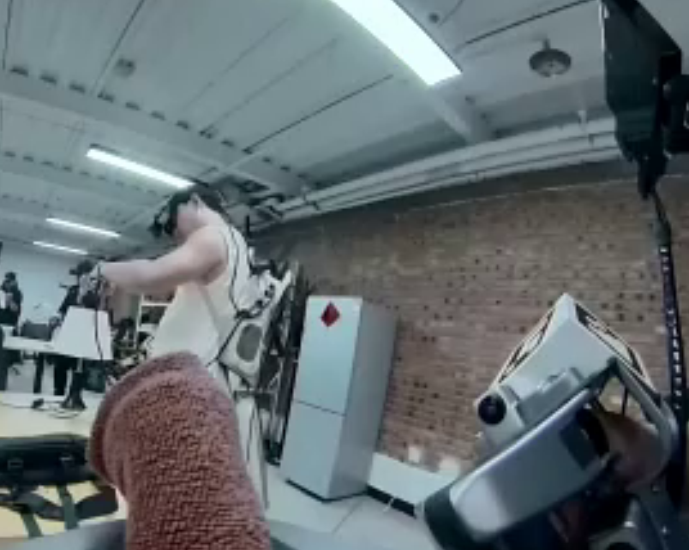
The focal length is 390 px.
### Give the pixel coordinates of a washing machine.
I don't see a washing machine.

